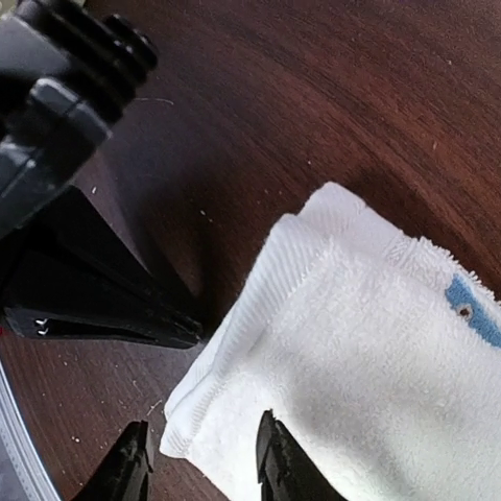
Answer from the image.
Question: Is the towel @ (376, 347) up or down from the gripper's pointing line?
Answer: Up

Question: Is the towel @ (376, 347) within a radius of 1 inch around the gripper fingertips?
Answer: No

